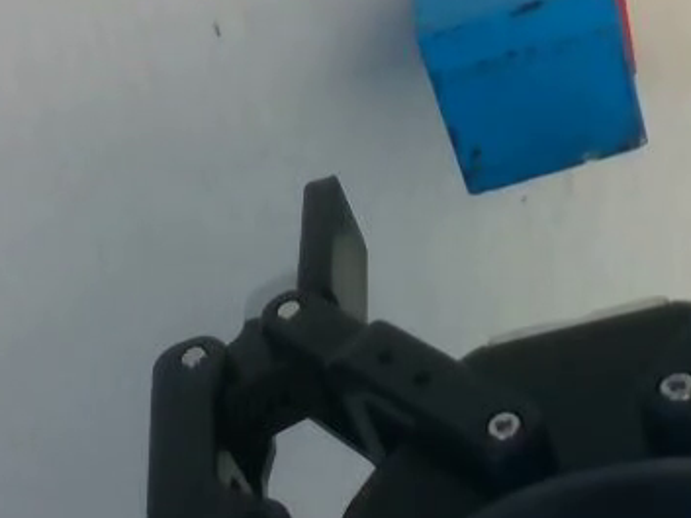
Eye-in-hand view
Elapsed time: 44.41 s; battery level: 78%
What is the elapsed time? 44.41 s
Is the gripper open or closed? Open
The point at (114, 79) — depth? 16.2 in.
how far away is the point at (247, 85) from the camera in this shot 16.2 in.
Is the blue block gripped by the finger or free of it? Free of it
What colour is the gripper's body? Black
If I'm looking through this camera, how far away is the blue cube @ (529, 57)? 11.7 in.
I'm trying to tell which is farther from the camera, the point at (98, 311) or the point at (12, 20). The point at (98, 311).
